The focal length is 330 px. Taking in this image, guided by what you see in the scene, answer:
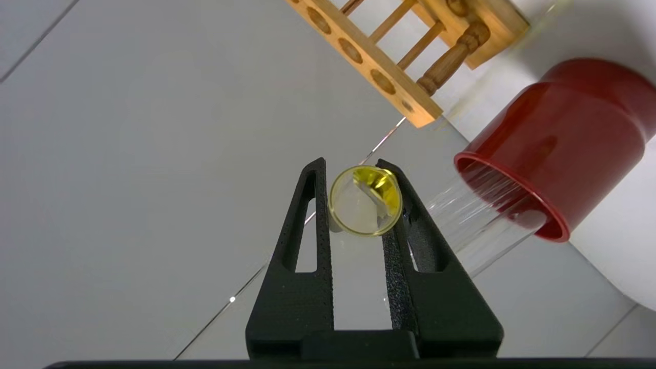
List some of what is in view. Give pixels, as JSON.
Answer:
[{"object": "tube", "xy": [364, 208]}]

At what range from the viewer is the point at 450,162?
433 millimetres

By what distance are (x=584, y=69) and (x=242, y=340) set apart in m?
0.45

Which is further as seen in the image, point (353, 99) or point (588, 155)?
point (353, 99)

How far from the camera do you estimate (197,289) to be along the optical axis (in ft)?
1.42

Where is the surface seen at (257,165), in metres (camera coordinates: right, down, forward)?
(-0.086, -0.021, 0.425)

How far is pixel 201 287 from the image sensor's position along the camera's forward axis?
43.3cm

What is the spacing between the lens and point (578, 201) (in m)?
0.18

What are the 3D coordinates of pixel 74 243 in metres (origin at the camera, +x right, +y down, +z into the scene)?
(-0.322, 0.079, 0.421)

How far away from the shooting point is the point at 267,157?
1.395 feet

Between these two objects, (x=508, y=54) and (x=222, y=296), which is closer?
(x=508, y=54)

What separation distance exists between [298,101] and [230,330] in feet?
1.03

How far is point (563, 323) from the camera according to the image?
1.490 ft

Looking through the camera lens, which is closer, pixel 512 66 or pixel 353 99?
pixel 512 66

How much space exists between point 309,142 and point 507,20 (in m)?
0.26

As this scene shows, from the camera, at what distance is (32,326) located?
42.5 centimetres

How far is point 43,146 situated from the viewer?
1.350ft

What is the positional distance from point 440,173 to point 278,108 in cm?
22.7
